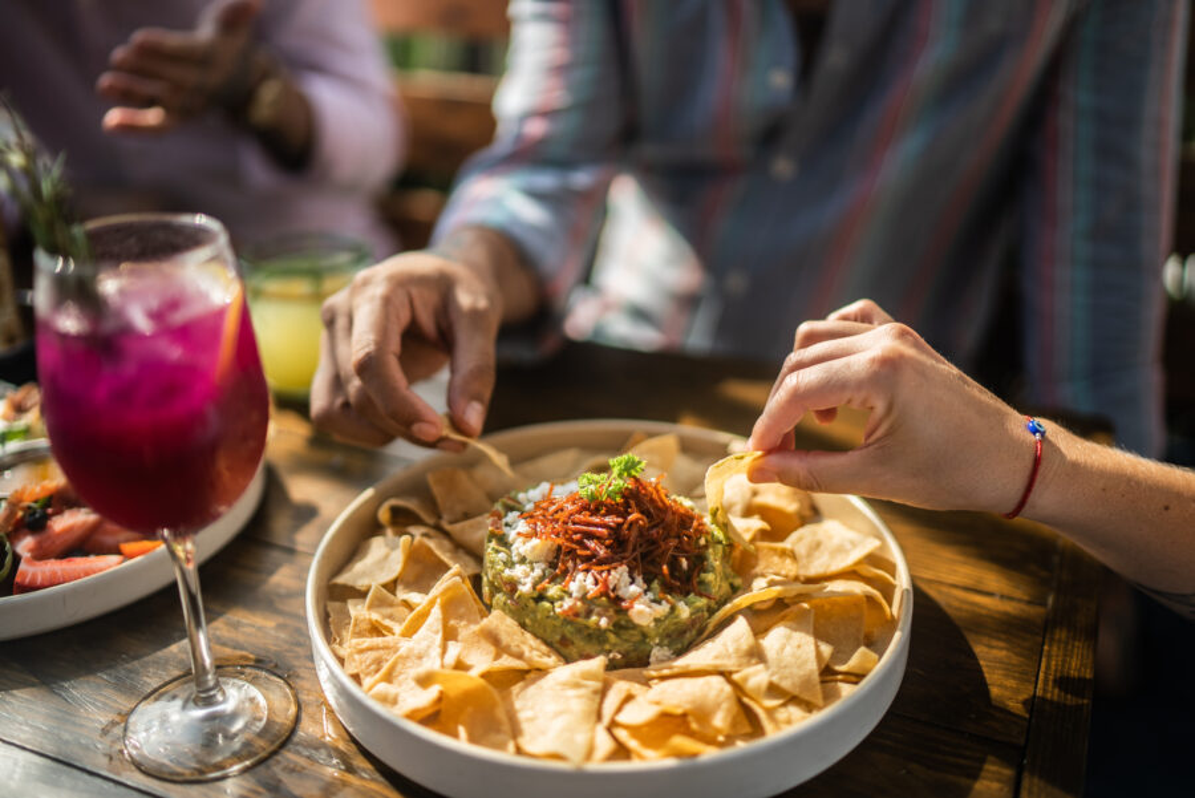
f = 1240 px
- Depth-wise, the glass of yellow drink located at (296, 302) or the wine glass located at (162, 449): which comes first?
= wine glass
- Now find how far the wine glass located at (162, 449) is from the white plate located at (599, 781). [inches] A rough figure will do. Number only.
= 8
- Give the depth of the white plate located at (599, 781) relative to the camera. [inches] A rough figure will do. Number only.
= 18
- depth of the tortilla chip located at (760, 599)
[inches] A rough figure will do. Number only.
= 22
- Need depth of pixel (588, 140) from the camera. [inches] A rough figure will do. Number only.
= 41
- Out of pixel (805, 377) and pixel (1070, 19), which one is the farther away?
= pixel (1070, 19)
